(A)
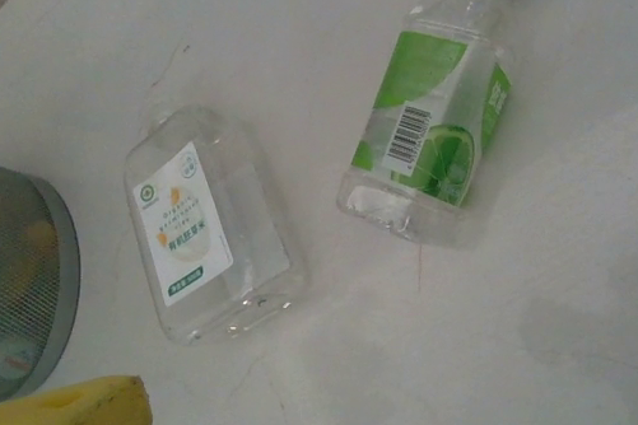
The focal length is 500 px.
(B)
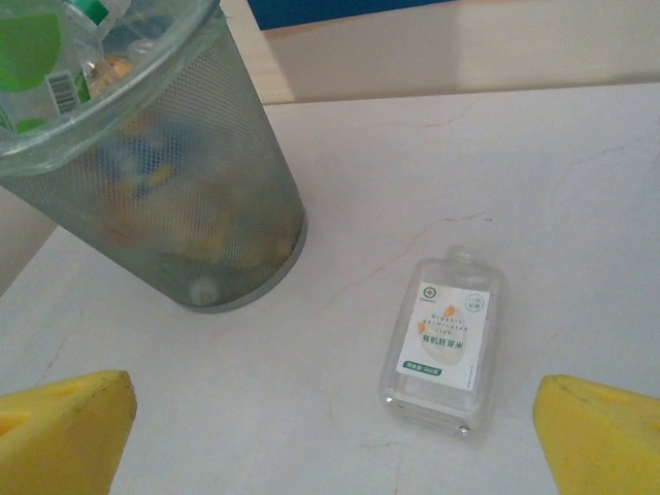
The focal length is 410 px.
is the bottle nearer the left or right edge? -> Right.
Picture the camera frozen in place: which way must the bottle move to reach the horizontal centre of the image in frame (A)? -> Left.
